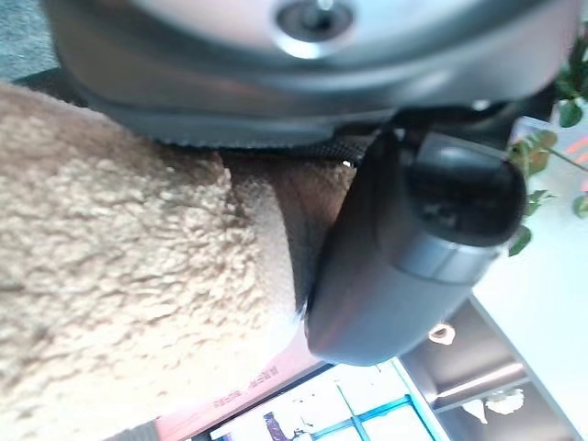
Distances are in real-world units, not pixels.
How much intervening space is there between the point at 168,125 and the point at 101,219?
2.6 cm

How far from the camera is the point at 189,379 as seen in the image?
0.073m

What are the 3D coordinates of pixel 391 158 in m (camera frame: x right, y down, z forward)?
(0.018, -0.016, 0.061)

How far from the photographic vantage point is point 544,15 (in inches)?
1.63

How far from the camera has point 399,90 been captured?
5.2 cm

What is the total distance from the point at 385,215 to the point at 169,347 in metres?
0.061

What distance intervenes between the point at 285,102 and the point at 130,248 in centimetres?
4.9

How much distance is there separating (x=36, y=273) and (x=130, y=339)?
0.023 metres

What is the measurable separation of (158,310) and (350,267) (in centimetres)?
4.8

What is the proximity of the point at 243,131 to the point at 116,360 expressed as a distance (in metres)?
0.058

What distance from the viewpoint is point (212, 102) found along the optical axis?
55 millimetres

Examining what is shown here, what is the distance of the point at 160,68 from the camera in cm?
5.0

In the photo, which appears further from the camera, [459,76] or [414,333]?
[414,333]

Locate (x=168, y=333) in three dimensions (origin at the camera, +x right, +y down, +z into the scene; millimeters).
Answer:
(-34, 25, 68)

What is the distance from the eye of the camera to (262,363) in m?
0.081

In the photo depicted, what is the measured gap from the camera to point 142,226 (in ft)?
0.221

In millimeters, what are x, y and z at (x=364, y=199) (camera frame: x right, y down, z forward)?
(14, -8, 68)

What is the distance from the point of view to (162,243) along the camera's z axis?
0.069 metres

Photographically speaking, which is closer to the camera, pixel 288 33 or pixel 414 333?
pixel 288 33

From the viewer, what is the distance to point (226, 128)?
6.1 cm
